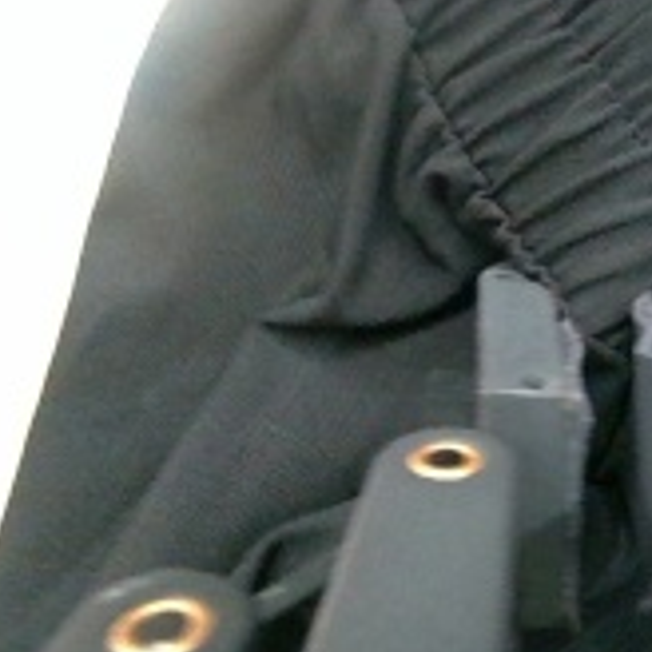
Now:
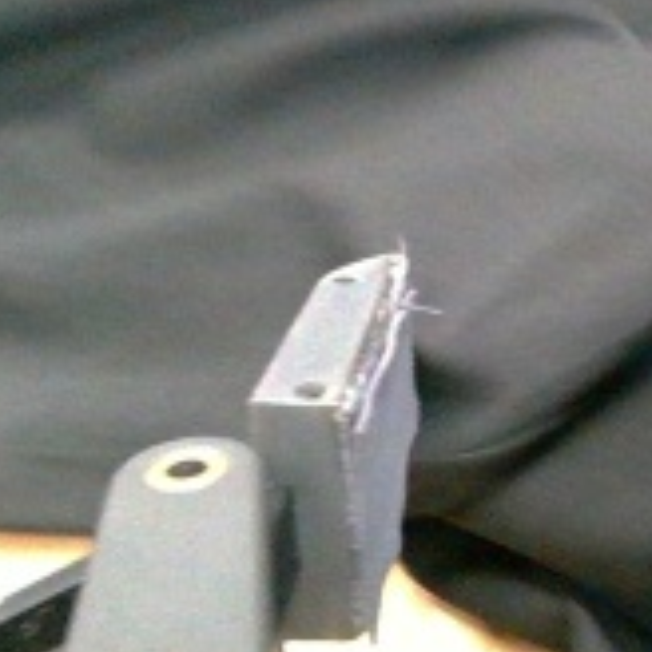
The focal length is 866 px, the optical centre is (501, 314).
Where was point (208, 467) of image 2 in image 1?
on the gripper
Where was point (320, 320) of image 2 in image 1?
moved
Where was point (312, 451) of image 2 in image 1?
moved
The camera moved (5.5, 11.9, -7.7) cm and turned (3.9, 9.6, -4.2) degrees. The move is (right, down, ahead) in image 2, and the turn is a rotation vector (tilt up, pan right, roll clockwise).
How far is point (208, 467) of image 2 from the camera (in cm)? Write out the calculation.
Same point in image 1: it moves with the camera, so can't triangulate
Depth by eye ≈ 7.2 cm
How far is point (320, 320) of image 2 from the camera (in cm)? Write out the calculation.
Same point in image 1: it moved, so can't triangulate
Depth by eye ≈ 9.3 cm
